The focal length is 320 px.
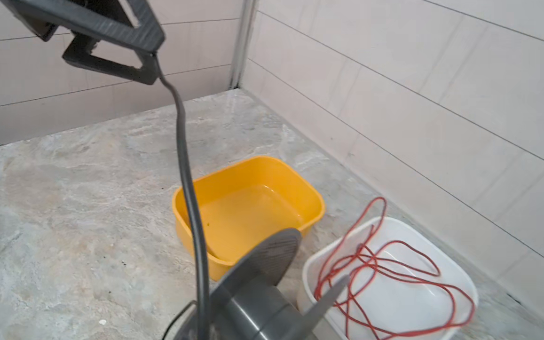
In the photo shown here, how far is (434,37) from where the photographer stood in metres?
0.618

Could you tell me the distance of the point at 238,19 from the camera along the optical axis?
0.871 m

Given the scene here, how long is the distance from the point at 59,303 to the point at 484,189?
2.286 feet

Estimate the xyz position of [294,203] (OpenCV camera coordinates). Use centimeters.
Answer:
(3.5, 6.1, 61.0)

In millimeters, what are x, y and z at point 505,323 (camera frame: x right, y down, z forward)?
(350, 222, 579)

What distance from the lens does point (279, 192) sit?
0.629 metres

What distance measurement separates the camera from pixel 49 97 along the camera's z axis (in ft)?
1.988

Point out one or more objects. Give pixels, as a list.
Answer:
- cable (184, 162)

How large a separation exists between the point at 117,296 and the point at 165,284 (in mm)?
69

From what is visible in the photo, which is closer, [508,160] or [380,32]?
[508,160]

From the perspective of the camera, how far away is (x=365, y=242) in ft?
1.876

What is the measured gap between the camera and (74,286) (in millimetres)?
393

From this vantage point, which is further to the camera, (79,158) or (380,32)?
(380,32)

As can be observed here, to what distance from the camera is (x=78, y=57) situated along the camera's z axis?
9.30 inches

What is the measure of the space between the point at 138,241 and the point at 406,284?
438 mm

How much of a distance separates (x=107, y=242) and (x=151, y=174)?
165 millimetres

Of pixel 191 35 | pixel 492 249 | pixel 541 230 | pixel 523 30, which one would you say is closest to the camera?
pixel 523 30

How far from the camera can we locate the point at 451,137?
0.644 metres
